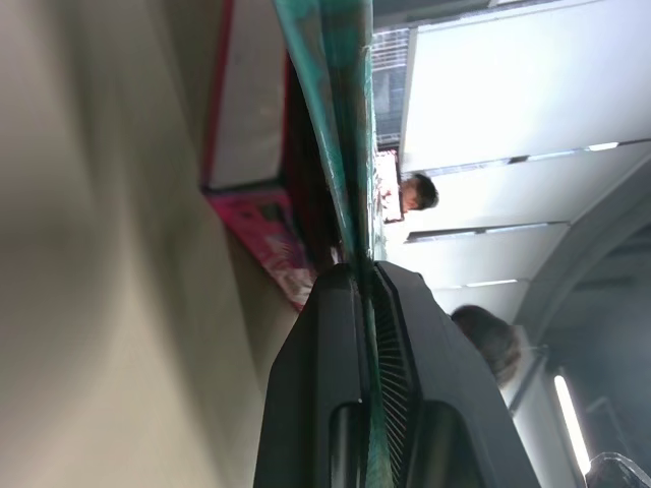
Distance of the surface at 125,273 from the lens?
10.3 centimeters
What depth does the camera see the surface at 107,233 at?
9.7 centimeters
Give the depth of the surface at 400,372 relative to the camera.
6.6 centimeters
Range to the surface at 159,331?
11.6 centimeters
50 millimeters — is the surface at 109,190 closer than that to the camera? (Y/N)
N
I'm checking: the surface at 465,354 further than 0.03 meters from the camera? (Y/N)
Y
